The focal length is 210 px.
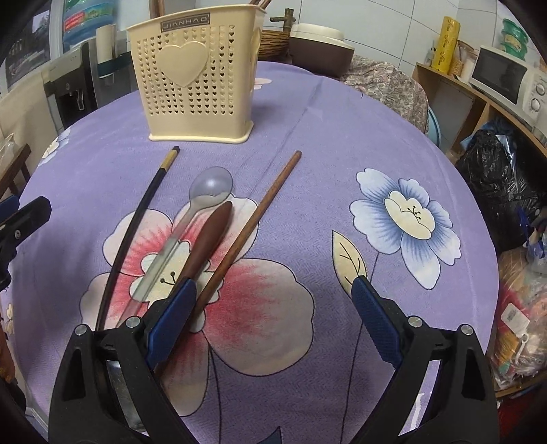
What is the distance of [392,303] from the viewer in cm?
8.0

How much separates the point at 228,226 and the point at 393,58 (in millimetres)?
1285

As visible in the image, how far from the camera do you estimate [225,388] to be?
0.279 feet

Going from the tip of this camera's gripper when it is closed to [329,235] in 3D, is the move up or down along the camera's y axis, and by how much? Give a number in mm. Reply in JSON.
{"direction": "up", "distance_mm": 25}

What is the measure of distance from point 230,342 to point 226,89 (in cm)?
21.2

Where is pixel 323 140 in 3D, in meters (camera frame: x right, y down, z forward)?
(0.062, -0.100, 0.245)

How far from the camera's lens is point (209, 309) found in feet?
0.374

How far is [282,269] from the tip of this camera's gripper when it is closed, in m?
0.009

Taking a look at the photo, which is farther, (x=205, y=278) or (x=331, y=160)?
(x=331, y=160)

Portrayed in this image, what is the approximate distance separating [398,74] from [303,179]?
71.5 centimetres

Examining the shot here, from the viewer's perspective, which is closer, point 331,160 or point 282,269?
point 282,269

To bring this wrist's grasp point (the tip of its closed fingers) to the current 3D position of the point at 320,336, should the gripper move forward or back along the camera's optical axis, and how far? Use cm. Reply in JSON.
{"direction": "back", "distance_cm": 2.0}

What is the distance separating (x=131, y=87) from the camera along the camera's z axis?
703 millimetres

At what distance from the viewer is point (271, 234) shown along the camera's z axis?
0.501ft

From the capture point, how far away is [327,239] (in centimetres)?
15.4

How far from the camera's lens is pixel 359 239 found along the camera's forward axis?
6.17 inches

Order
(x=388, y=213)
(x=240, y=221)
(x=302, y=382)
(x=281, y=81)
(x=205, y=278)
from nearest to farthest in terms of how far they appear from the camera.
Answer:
(x=302, y=382), (x=205, y=278), (x=240, y=221), (x=388, y=213), (x=281, y=81)

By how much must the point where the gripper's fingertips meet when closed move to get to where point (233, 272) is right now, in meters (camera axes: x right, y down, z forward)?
(-0.027, -0.003, 0.002)

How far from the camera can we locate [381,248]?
0.502 ft

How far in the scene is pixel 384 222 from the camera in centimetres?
17.0

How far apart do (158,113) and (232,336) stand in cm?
24.1

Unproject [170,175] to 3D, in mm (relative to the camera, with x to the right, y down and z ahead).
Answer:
(-100, -43, 183)

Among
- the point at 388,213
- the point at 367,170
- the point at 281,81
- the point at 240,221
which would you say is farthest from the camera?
the point at 281,81

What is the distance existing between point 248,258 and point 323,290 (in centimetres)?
5.4

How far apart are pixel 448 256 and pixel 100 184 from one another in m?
0.368

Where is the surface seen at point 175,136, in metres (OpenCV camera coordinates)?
(-0.119, -0.103, 0.221)
